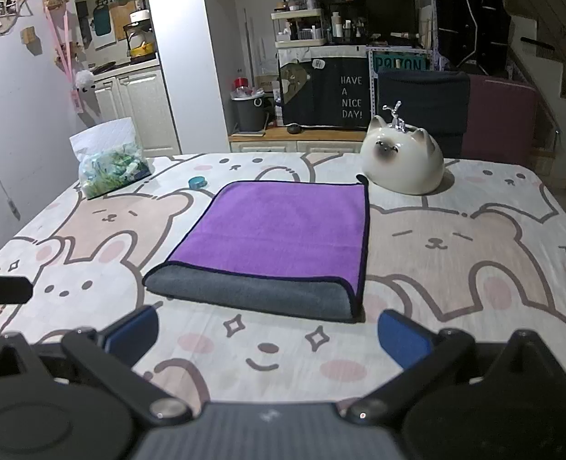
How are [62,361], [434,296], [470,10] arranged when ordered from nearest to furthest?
[62,361], [434,296], [470,10]

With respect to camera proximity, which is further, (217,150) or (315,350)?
(217,150)

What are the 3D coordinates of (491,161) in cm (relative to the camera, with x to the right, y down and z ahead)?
(129.2, -42.6, 179.1)

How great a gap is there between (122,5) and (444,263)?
3.193 meters

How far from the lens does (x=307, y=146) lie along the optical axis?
91.02 inches

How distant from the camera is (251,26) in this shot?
230.0 cm

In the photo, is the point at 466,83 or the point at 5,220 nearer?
the point at 5,220

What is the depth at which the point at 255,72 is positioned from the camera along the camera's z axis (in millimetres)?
2521

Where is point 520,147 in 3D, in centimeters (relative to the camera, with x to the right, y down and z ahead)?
(147.1, -51.4, 168.5)

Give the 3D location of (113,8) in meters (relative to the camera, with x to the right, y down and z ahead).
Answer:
(-1.527, -2.040, 2.342)

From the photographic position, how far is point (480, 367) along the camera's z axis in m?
0.078

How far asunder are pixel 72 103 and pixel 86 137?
0.577m

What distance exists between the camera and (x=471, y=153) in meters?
1.799

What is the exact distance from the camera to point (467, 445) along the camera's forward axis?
4.1cm

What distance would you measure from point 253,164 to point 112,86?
2315 millimetres

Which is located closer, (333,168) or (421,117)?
(333,168)

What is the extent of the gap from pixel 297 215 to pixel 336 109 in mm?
1844

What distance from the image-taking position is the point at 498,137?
1.691 m

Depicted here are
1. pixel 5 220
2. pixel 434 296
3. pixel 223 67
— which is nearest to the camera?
pixel 434 296

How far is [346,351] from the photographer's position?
13.98 inches

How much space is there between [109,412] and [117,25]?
3.398 m

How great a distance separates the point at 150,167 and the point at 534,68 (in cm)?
223.9

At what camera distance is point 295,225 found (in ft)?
1.815
